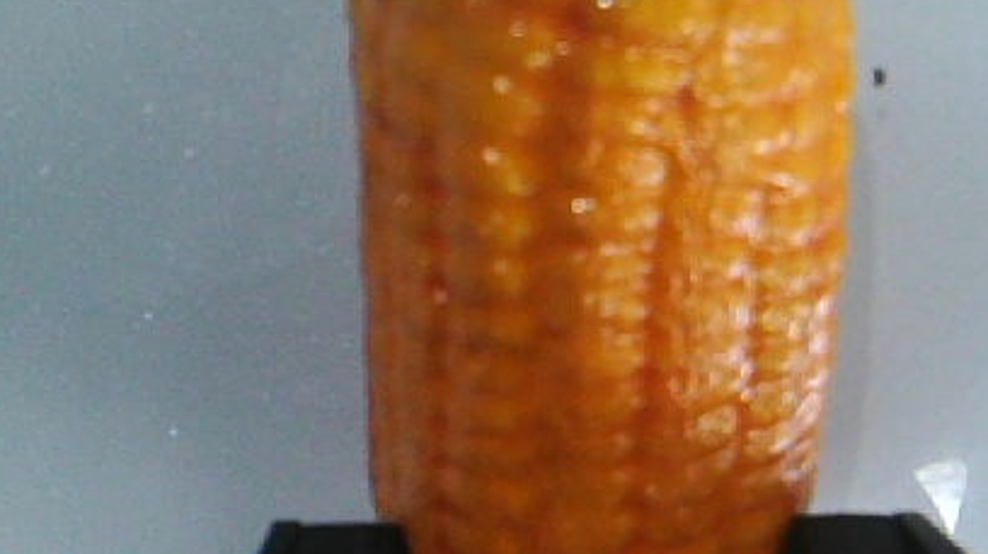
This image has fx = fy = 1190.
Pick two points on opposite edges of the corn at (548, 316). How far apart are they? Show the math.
True size ≈ 4.0 cm
Opposite edges: (369, 316), (836, 316)
Size in the image = 836 - 369 = 467 px
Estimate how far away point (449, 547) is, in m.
0.101
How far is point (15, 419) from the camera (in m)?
0.141
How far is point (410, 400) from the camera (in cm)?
10.0
